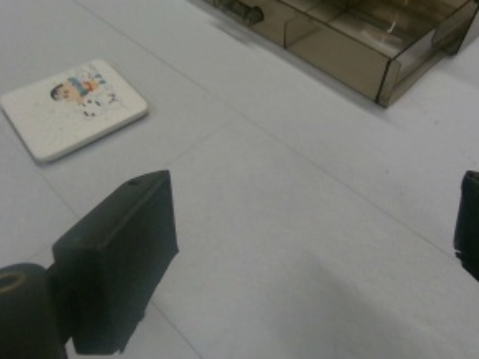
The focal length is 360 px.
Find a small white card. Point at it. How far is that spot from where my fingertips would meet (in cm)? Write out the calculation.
Where the fingertips would meet: pixel (311, 190), depth ≈ 11.2 cm
Small white card: pixel (68, 109), depth ≈ 17.9 cm
Forward = object depth - fingertip depth = 17.9 - 11.2 = 6.7 cm
Right of the fingertips ≈ -11.8 cm
Down from the fingertips ≈ -3.7 cm
Straight-line distance = √(forward² + right² + down²) = √(6.7² + (-11.8)² + (-3.7)²) = 14.1 cm
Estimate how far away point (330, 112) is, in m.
0.197
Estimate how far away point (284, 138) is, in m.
0.183
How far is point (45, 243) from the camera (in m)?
0.142
